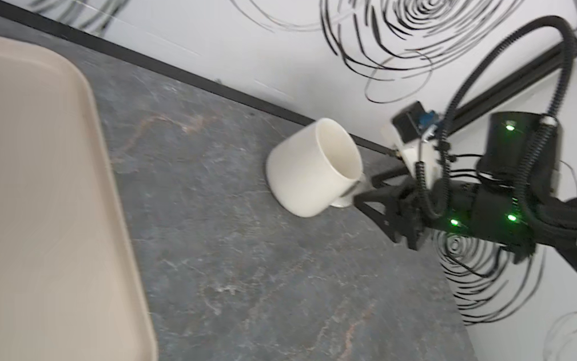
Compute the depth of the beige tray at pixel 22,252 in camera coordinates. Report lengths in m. 0.270 m.
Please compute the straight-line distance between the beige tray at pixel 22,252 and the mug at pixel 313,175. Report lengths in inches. 10.1 in.
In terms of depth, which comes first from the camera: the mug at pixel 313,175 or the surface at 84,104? The surface at 84,104.
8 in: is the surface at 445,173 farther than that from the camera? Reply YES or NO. YES.
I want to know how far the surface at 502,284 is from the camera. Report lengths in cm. 67.6 cm.
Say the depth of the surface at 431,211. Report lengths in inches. 15.9 in.
